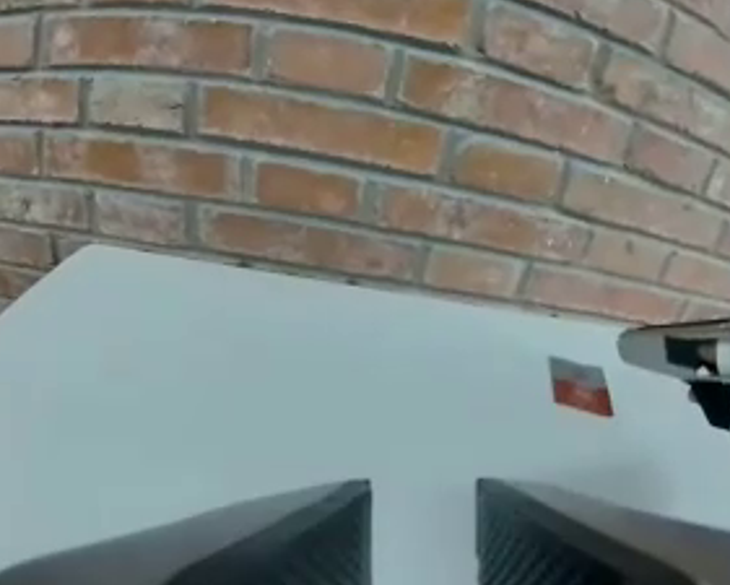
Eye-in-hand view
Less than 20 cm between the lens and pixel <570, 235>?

No

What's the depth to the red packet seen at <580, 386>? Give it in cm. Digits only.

32.1

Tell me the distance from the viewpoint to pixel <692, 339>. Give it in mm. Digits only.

183

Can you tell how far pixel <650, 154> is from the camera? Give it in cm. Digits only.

32.0

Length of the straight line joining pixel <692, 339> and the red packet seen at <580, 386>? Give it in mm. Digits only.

150

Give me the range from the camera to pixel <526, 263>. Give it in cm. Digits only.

39.3

